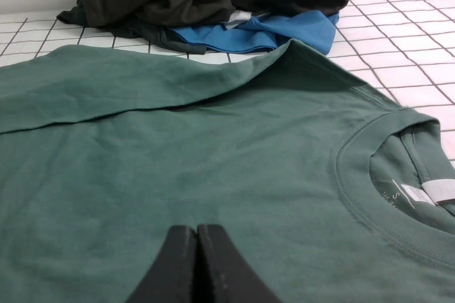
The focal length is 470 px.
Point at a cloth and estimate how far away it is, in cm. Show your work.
Position in the image: (264, 33)
Edge pixels: (173, 30), (334, 32)
Size in pixels = sqrt((334 - 173)^2 + (32 - 30)^2) = 161 px
True size: about 19.6 cm
Distance = focal length * true size / size in pixels = 470 * 19.6 / 161 = 57.2 cm
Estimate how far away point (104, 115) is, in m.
0.463
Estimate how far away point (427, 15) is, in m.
0.613
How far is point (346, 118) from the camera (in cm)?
42.9
